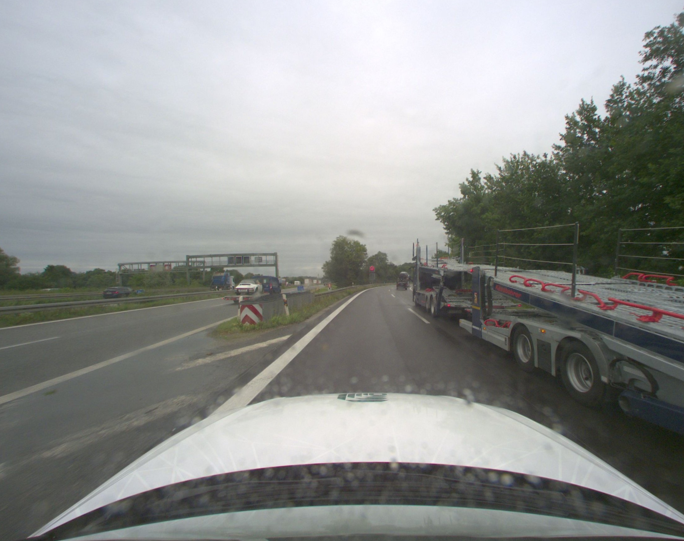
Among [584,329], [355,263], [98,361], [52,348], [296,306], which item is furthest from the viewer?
[355,263]

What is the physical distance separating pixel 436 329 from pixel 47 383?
8891 mm

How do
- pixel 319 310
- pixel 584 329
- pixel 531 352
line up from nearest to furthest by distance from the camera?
pixel 584 329, pixel 531 352, pixel 319 310

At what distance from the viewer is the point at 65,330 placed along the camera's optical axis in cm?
1130

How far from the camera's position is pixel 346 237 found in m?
50.2

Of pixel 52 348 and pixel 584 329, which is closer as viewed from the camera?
pixel 584 329

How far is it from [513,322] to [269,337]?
5968 mm

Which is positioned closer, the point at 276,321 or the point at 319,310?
the point at 276,321

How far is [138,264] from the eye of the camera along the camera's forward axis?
82696 millimetres

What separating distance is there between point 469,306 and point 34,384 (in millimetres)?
9777

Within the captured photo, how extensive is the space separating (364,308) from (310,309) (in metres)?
4.59

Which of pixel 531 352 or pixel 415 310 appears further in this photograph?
pixel 415 310

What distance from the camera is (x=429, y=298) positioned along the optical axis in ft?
42.6

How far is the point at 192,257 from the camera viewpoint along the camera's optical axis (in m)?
73.1

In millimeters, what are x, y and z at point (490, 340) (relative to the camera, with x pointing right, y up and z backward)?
(3149, -1450, -6198)

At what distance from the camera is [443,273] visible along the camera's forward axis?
10426 mm

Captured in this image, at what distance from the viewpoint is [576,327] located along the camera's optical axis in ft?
12.9

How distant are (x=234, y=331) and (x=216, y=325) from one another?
9.04 feet

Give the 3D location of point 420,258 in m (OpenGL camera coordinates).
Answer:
(4.20, 0.60, -15.71)

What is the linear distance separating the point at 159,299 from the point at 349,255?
32.2 meters

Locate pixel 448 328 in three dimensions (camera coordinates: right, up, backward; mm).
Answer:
(3548, -1879, -9750)

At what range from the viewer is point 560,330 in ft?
12.9

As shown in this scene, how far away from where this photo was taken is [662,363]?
2.53 meters
